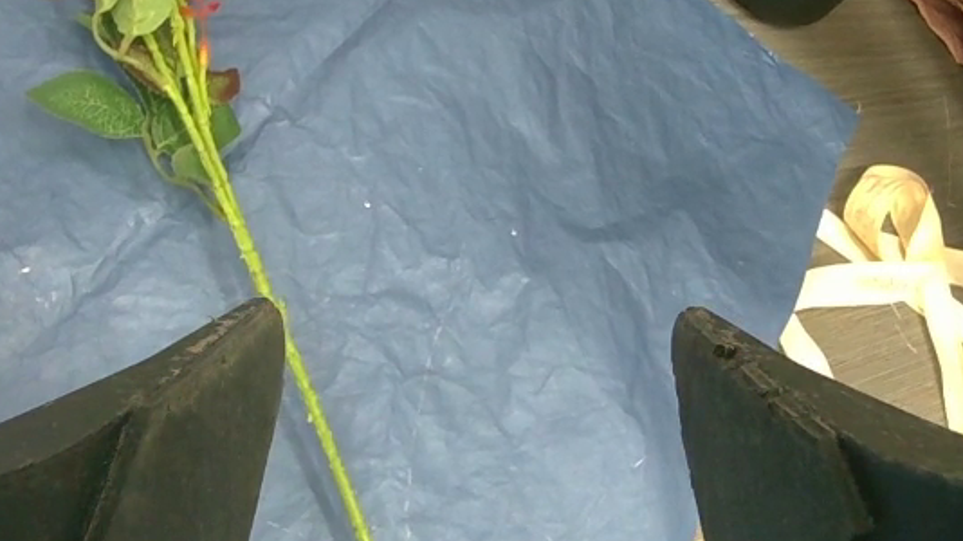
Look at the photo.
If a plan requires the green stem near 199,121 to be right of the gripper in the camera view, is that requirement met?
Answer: no
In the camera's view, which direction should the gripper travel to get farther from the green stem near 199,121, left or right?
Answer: right
